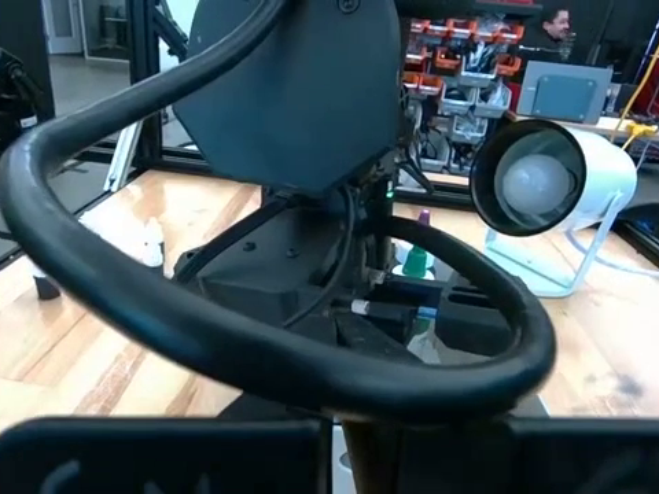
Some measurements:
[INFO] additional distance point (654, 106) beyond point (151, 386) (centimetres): 328
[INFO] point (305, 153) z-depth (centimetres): 13
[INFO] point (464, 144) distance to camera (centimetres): 221
